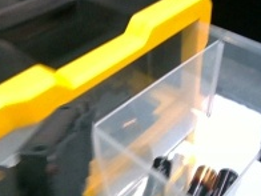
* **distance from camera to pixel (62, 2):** 0.20 m
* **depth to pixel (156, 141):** 0.19 m
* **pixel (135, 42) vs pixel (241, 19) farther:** pixel (241, 19)
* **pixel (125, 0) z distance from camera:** 0.20 m
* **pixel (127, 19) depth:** 0.18 m
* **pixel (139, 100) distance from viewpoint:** 0.16 m
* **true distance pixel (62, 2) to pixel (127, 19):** 0.05 m
